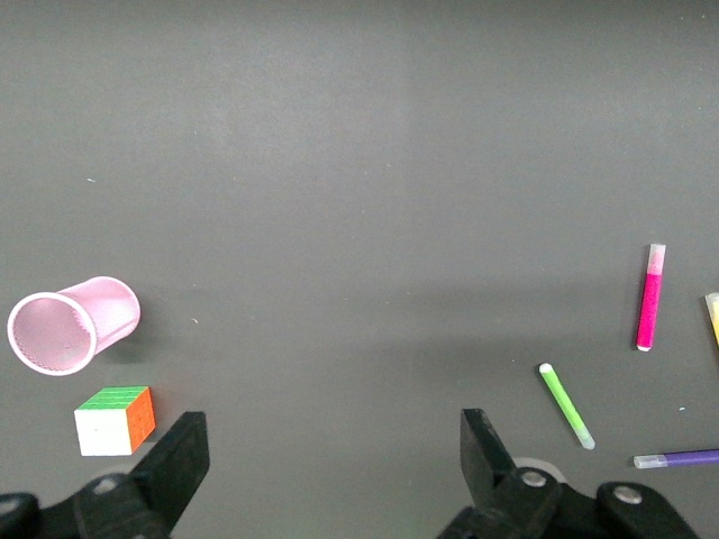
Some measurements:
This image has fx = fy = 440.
the pink cup_width = 8.4 cm
the pink marker depth = 51.4 cm
the pink cup range from camera = 48.9 cm
sensor-to-puzzle cube distance = 50.8 cm
